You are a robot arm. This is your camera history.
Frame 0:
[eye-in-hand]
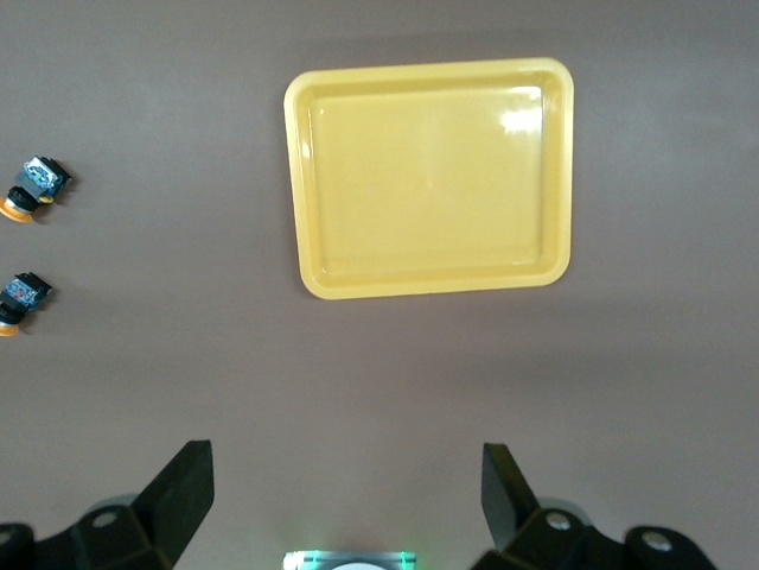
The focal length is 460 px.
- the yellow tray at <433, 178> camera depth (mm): 568
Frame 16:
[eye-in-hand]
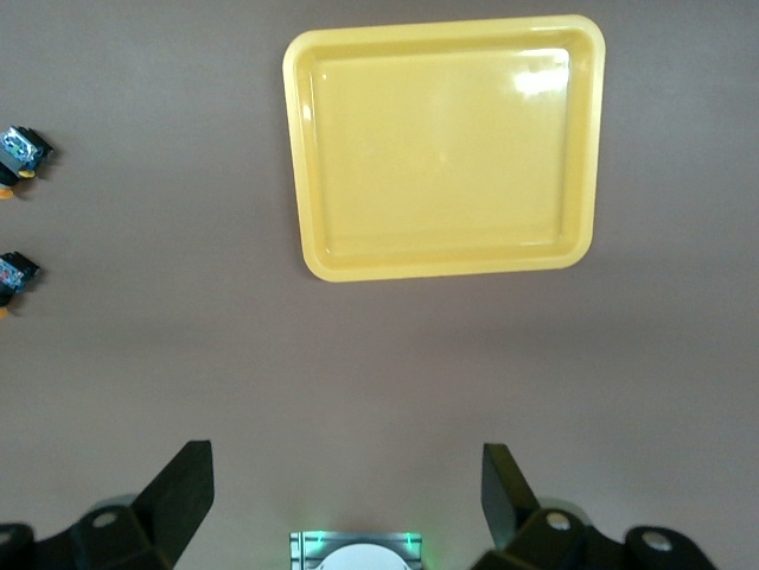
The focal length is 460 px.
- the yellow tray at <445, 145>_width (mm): 333
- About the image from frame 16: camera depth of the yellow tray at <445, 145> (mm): 519
